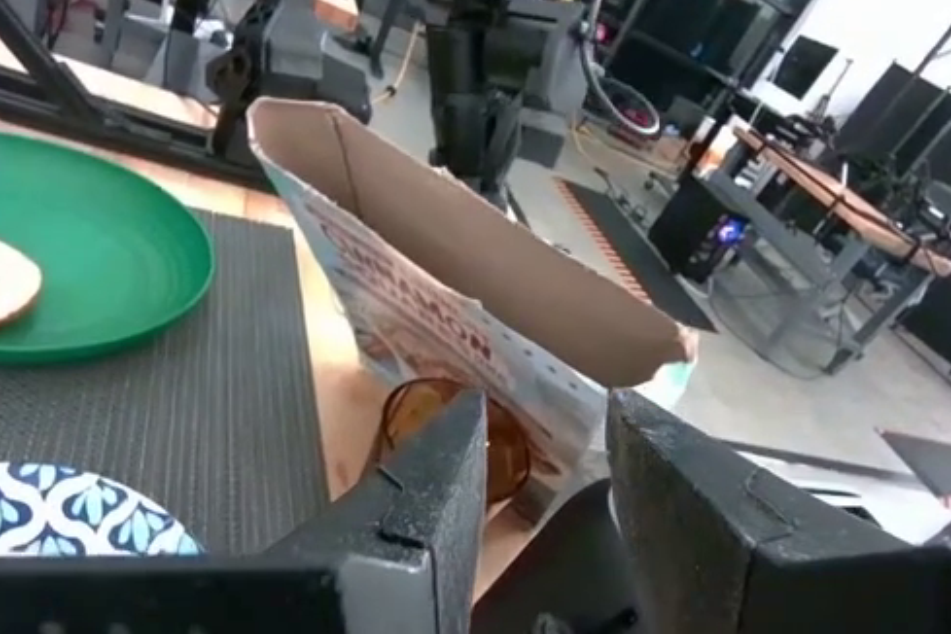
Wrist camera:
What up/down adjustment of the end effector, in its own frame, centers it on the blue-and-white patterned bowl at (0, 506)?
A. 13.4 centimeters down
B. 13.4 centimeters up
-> A.
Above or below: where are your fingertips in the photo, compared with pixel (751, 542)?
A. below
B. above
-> B.
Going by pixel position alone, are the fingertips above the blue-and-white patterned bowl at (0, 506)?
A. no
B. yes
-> B.
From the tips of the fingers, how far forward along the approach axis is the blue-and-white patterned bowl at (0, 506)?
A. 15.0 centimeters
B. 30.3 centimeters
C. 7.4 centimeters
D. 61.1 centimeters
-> A.
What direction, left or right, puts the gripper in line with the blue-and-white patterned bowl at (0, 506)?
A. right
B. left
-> B.
